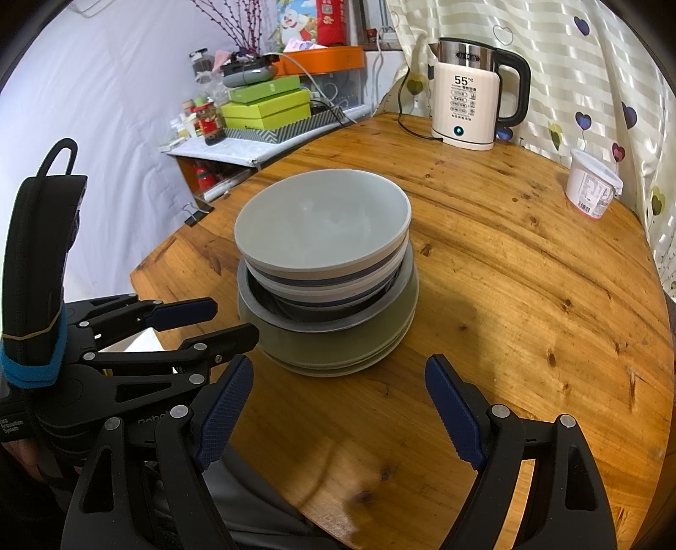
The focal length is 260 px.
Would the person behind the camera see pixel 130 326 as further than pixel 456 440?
Yes

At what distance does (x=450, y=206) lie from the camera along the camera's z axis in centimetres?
30.8

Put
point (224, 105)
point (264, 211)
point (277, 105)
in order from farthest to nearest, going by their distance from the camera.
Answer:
point (224, 105)
point (277, 105)
point (264, 211)

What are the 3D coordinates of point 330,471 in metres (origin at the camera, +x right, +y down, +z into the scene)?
(-0.005, 0.128, 0.148)

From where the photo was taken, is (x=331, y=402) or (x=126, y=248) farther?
(x=126, y=248)

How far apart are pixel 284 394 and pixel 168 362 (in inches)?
4.24

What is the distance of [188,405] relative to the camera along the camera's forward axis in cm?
8.6

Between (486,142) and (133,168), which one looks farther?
(133,168)

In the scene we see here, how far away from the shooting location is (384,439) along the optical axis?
158 millimetres

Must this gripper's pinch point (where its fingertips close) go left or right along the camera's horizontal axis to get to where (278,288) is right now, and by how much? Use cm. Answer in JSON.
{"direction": "left", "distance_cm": 3.4}

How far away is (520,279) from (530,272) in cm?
2.1

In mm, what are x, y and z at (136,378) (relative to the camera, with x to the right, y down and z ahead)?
(-84, 38, 80)

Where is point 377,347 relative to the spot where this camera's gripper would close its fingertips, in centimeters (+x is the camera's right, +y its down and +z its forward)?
(2.6, 0.5, 4.3)

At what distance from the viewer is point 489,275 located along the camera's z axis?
0.766ft

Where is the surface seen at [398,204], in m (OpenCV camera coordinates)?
(0.039, -0.052, 0.156)

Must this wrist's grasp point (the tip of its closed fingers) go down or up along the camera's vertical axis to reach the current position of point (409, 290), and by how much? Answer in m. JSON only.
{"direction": "up", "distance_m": 0.034}

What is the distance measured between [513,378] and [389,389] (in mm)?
106

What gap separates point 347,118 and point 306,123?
0.154 meters

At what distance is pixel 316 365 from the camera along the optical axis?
167 mm

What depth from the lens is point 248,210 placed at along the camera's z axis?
168 millimetres

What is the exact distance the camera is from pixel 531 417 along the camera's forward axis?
0.143m

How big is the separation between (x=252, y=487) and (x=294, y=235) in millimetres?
187

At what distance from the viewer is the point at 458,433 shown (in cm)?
7.4

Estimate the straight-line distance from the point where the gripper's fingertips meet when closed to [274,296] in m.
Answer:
0.059

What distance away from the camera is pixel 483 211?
0.298 m

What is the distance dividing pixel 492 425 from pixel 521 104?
581 millimetres

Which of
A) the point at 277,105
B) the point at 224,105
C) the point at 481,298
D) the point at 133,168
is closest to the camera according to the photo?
the point at 481,298
